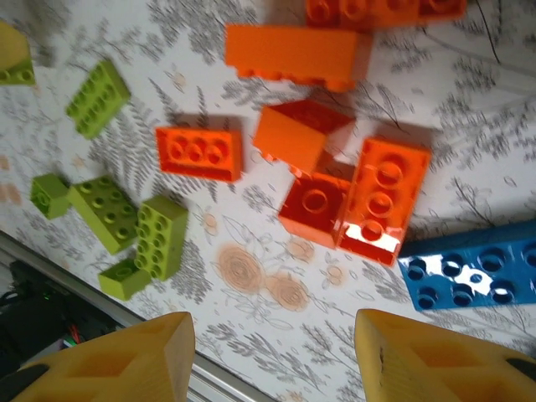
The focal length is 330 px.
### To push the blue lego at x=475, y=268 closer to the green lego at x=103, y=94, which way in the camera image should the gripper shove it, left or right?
left

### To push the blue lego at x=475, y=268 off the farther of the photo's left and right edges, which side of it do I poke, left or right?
right

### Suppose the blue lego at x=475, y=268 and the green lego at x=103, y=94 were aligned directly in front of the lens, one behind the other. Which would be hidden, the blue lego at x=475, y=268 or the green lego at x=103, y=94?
the green lego

